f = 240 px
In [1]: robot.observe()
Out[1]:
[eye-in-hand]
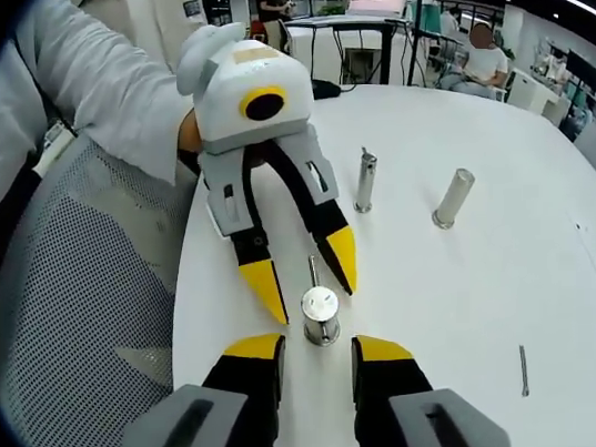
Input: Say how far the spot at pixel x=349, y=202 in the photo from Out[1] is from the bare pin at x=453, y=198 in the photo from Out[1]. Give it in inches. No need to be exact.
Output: 4 inches
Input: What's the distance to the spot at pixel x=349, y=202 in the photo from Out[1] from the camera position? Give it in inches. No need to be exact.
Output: 10 inches
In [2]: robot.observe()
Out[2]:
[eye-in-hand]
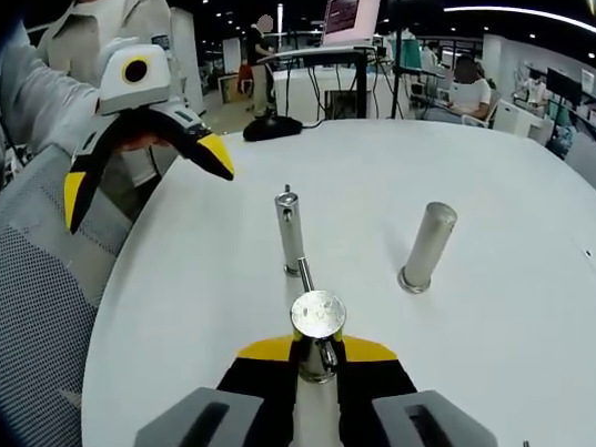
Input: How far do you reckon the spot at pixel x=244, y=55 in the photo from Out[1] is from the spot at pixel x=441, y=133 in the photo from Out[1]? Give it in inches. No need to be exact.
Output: 14 inches
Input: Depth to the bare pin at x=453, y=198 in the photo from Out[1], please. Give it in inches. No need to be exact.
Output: 7 inches
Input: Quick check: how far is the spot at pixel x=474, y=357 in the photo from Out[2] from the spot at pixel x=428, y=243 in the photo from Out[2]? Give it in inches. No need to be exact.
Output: 3 inches
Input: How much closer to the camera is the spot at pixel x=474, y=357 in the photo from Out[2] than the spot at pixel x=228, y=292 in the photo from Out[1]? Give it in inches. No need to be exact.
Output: 4 inches
